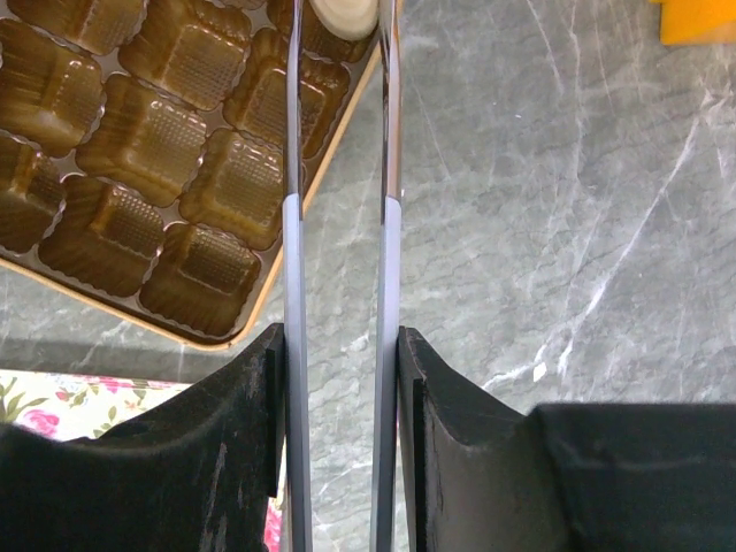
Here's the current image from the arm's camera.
Let me check the distance from the surface at (201,275) to the surface at (459,68). Answer in mm. Return JSON.

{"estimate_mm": 170}

Let me check the distance from the surface at (112,163) to the surface at (276,419). Answer in mm. Return JSON.

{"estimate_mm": 158}

Let me check the distance from the surface at (37,349) to the surface at (346,340). Answer in mm. Return JSON.

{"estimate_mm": 164}

whether the surface at (276,419) is farther from the viewer than the surface at (346,340)
Return JSON.

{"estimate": false}

How far does the surface at (112,163) lie from the point of view of this shot? Answer in mm. Return JSON.

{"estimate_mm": 224}

What's the distance to the surface at (201,275) from the camera position? Answer in mm. Return JSON.

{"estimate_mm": 250}

Estimate the distance from the camera to the surface at (37,349). Answer in mm. Return JSON.

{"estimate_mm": 261}

Is the gap between the camera and the surface at (267,119) smaller than 380 millimeters? Return JSON.

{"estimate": true}

